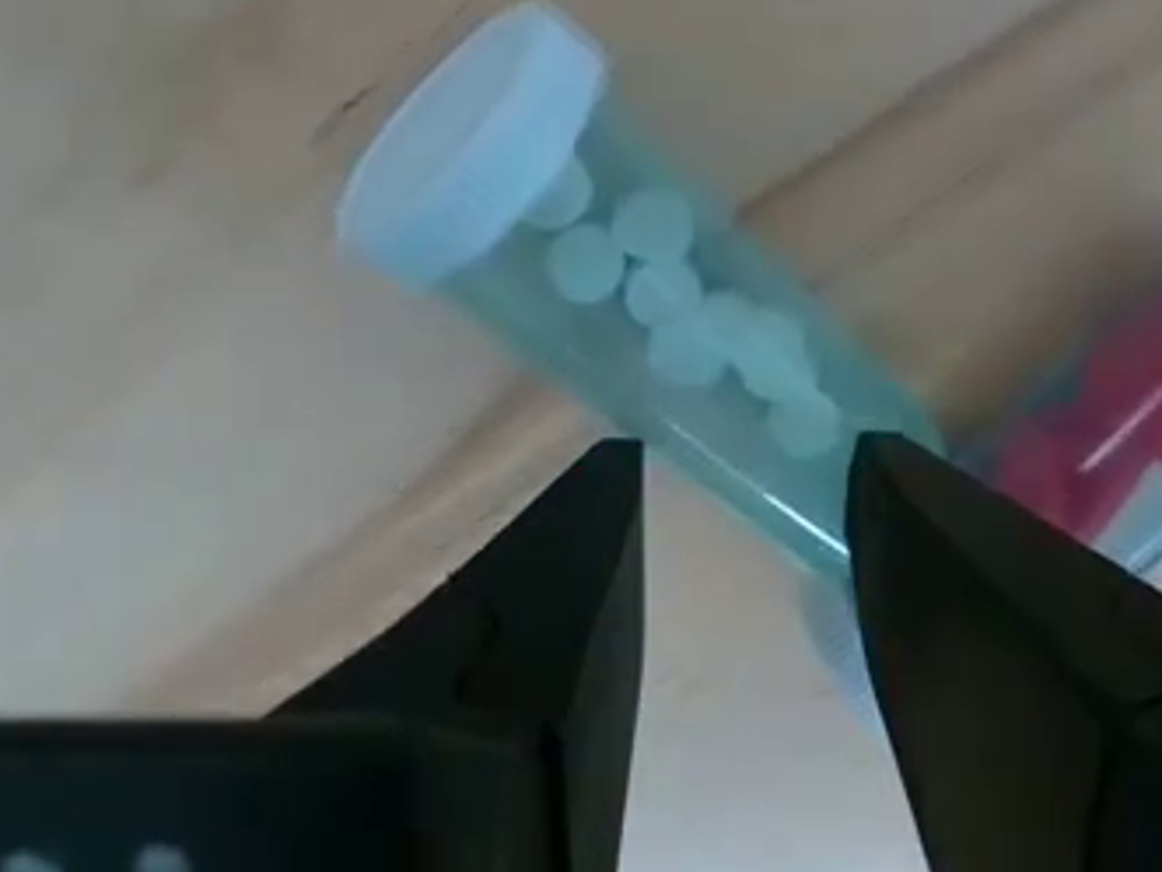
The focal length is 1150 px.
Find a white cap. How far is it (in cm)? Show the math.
Pixel: (470, 148)
Edge pixels: (411, 92), (534, 202)
Size in pixels = √((534 − 411)² + (202 − 92)²) = 165 px
Actual size ≈ 1.4 cm
Depth = focal length × actual size / size in pixels = 1150 × 1.4 / 165 = 9.8 cm
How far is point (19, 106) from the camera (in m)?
0.104
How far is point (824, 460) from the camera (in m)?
0.119
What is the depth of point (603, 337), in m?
0.112
